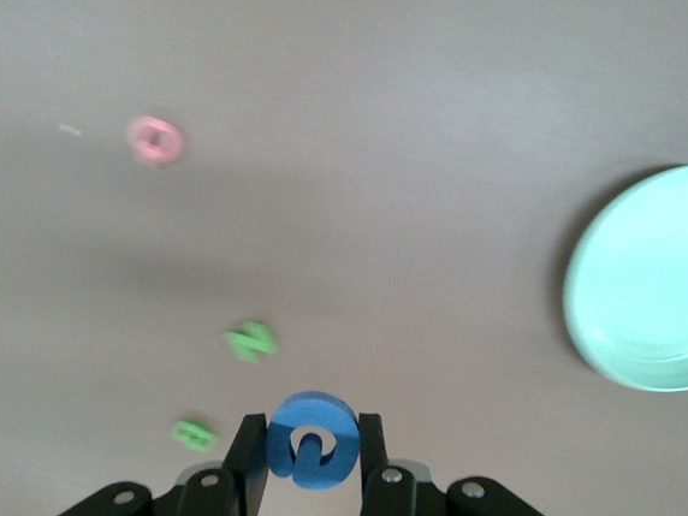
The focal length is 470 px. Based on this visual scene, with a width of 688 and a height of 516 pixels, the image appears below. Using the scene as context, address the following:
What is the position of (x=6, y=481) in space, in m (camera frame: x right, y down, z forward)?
(-0.337, 0.223, 0.453)

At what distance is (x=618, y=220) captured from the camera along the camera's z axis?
15.42 inches

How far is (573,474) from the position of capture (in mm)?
459

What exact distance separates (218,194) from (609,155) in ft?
1.066

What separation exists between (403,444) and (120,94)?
1.304ft

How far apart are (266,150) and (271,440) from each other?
10.83 inches

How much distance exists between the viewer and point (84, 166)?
380mm

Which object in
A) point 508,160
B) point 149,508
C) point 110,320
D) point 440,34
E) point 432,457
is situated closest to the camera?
point 149,508

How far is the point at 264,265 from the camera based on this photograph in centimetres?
40.2

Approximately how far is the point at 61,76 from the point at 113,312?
197 mm

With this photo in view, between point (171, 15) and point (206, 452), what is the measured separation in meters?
0.386

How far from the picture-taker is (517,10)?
0.357 meters

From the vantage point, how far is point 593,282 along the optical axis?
404 mm

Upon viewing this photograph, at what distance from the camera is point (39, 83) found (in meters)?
0.363

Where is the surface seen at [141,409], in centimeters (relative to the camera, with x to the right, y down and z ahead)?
(-19.2, 14.4, 43.5)

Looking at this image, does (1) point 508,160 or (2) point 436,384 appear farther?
(2) point 436,384

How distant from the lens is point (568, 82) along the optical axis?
1.215ft

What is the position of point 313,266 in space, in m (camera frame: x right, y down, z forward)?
(-0.027, 0.007, 0.403)

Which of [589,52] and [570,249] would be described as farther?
[570,249]

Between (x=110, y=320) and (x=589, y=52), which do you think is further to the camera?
(x=110, y=320)

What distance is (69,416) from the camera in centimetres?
43.6

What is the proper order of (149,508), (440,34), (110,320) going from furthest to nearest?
1. (110,320)
2. (440,34)
3. (149,508)

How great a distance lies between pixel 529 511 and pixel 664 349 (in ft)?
1.336
